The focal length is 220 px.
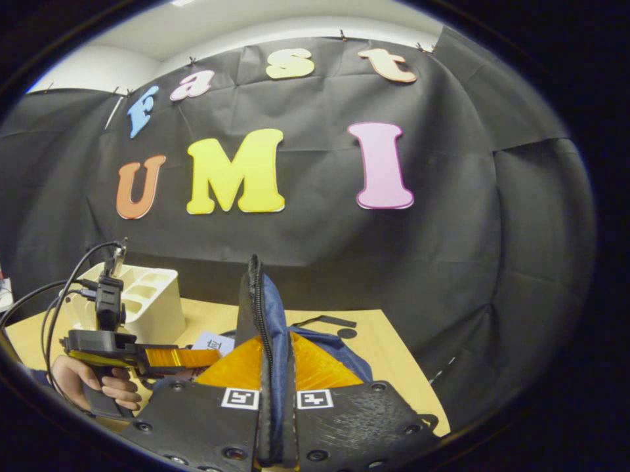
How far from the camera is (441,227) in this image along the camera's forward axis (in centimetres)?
58.2

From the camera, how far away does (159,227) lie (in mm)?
669

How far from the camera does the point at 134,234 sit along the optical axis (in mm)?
664

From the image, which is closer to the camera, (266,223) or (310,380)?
(310,380)

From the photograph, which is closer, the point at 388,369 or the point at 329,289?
the point at 388,369

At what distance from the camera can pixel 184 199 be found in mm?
666

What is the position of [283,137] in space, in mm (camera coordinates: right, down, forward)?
(-86, -359, 624)

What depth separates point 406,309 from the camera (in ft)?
2.060

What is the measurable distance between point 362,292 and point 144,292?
62.3cm

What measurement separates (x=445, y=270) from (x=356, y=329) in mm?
353

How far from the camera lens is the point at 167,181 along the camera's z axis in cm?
66.5

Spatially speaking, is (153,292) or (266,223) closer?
(153,292)

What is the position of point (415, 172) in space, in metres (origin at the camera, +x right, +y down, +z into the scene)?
(0.299, -0.213, 0.562)

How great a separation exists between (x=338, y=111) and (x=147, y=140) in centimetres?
80.2

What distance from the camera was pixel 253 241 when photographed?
25.41 inches

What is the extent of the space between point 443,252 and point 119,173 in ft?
4.323

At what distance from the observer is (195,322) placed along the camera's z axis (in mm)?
523
